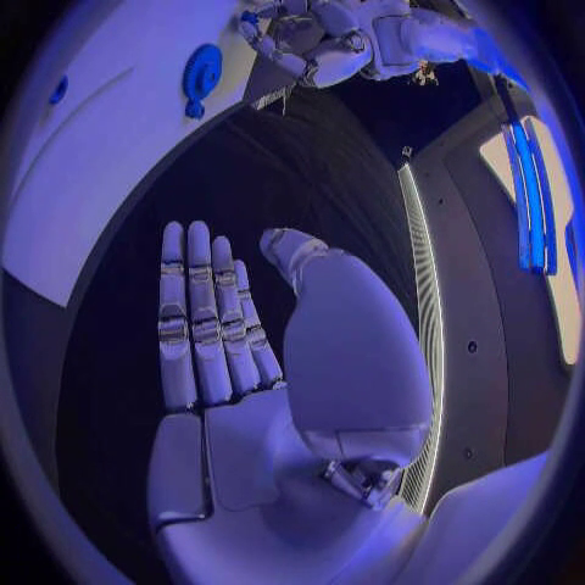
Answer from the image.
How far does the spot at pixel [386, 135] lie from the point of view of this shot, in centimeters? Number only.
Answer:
181
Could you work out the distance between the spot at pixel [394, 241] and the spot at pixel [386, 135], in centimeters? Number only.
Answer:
168
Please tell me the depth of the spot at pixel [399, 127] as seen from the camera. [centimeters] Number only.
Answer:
162
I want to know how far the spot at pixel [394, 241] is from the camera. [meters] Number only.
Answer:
1.32
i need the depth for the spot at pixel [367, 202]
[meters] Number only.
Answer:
1.17
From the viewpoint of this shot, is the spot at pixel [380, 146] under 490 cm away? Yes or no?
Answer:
Yes.
